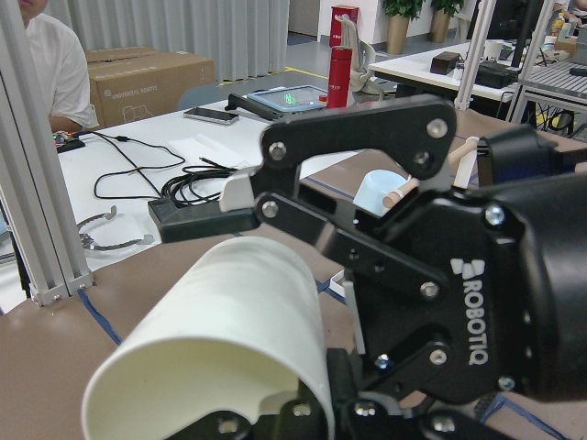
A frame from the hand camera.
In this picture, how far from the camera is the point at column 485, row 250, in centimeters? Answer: 13.7 centimeters
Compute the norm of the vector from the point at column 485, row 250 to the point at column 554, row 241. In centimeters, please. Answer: 2.1 centimeters
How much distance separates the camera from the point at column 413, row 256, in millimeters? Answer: 142 millimeters
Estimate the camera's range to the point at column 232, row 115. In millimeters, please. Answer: 1341 millimeters
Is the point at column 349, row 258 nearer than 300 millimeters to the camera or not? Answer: yes
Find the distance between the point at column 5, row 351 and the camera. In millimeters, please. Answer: 466 millimeters
